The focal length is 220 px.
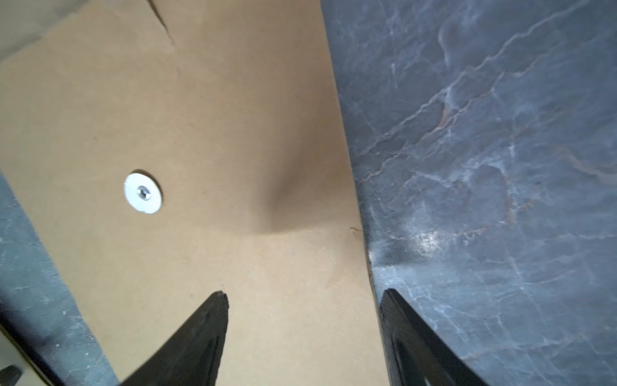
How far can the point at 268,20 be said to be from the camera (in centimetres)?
9.2

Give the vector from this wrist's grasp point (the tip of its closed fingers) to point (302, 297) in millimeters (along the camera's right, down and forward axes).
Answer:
(-1, 12, 36)

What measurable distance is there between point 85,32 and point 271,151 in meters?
0.114

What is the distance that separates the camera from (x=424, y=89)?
87mm

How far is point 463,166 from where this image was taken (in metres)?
0.092

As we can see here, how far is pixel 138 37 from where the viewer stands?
4.19 inches

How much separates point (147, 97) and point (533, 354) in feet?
0.766

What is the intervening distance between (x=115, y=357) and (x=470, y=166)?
1.035ft

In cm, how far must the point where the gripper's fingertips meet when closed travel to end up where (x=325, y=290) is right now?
3.4

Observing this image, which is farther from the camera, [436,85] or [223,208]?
[223,208]

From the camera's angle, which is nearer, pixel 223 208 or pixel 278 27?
pixel 278 27

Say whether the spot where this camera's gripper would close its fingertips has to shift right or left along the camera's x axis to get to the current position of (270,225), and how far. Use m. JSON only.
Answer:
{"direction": "left", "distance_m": 0.020}

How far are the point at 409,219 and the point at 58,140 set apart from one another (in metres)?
0.216

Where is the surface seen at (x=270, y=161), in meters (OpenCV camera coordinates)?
(-0.017, -0.012, 0.111)

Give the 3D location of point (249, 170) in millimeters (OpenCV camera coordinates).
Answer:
(-29, -8, 115)

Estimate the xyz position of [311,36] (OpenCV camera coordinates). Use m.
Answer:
(0.003, -0.059, 0.090)

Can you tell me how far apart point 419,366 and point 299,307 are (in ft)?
0.272

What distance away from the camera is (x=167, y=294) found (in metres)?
0.159

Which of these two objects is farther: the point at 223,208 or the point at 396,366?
the point at 223,208

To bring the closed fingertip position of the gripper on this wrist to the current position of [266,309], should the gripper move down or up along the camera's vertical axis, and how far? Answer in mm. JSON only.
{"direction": "down", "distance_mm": 24}

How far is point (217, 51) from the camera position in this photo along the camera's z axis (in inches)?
3.94

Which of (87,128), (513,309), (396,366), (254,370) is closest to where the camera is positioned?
(396,366)

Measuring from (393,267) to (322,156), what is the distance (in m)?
0.065

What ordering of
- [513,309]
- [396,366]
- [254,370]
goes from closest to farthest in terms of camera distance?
[396,366], [513,309], [254,370]

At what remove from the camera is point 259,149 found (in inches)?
4.33

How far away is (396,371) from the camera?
8.0cm

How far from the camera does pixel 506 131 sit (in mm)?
85
